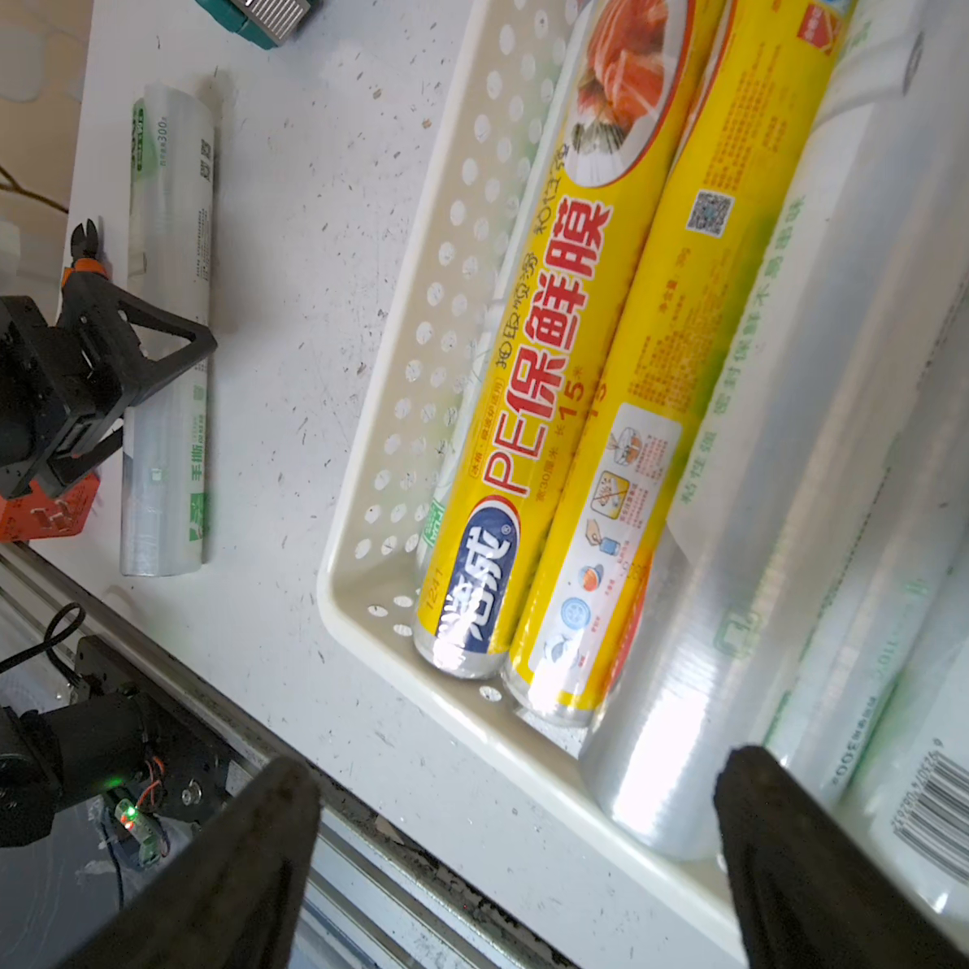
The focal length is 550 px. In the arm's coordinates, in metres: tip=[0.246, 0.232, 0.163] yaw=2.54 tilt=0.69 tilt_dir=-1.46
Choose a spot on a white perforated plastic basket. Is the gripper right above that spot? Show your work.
White perforated plastic basket: at (432, 371)
Where the gripper would land: (629, 669)
Offset right in the image ≈ -0.090 m
Offset up in the image ≈ 0.099 m
Image right, in the arm's axes = (cos(yaw), sin(yaw)) = (cos(2.54), sin(2.54)) = (-0.824, 0.566)
Image up, in the arm's axes = (-sin(yaw), cos(yaw)) = (-0.566, -0.824)
Move = offset right * image right + offset up * image up = -0.090 * (-0.824, 0.566) + 0.099 * (-0.566, -0.824) = (0.018, -0.133) m
New position = tip + move = (0.246, 0.232) + (0.018, -0.133) = (0.264, 0.099) m
Length of the move = sqrt(0.018^2 + (-0.133)^2) = 0.134 m
Lined up (within 0.02 m)? 0.134 >= 0.02, so no
